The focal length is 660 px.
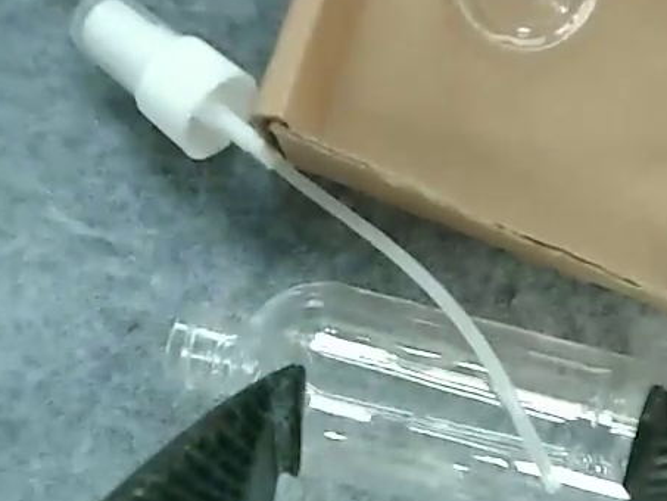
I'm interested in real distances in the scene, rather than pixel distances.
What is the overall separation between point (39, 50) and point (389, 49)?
87 mm

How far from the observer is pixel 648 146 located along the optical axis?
16.5 centimetres

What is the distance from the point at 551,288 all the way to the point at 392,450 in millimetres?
57

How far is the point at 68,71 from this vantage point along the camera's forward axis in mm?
170

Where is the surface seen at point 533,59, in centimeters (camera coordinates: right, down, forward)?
(5.1, -4.8, 16.7)

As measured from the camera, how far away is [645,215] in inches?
6.45

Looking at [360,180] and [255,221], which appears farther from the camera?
[255,221]

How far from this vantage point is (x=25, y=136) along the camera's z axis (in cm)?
17.0

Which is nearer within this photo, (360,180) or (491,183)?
(360,180)

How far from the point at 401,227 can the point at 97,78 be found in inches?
3.32

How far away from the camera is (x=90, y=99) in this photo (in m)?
0.170

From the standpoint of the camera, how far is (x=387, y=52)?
167 mm

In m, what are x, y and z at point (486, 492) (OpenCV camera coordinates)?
(0.038, 0.060, 0.162)

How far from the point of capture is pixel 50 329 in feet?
0.549

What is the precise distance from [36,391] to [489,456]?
113 mm

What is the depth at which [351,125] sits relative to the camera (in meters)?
0.166

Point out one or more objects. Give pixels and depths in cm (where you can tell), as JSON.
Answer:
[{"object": "cardboard box", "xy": [466, 103], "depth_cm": 16.7}, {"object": "uncapped clear bottle", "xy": [377, 382]}]
